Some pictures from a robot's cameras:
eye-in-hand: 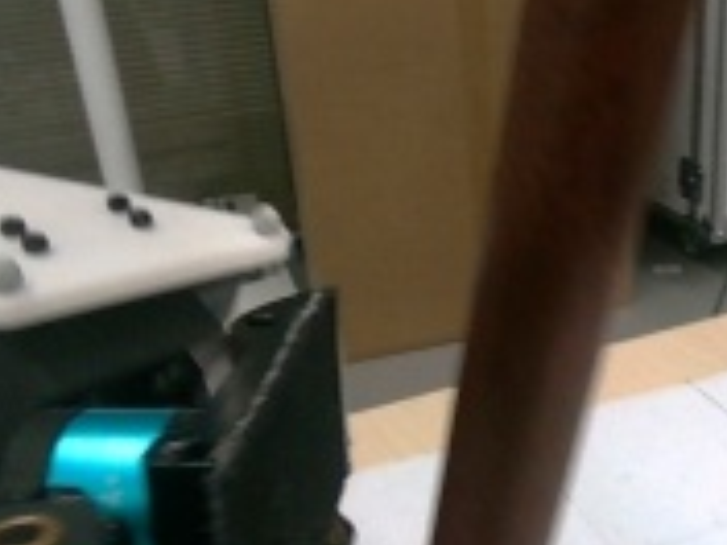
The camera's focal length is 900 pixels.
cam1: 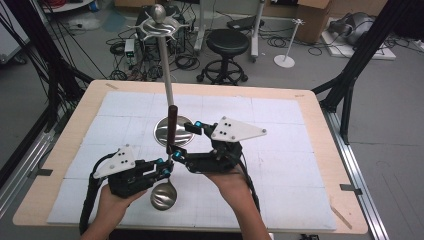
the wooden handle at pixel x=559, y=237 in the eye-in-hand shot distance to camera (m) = 0.10
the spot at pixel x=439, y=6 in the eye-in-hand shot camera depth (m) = 1.86
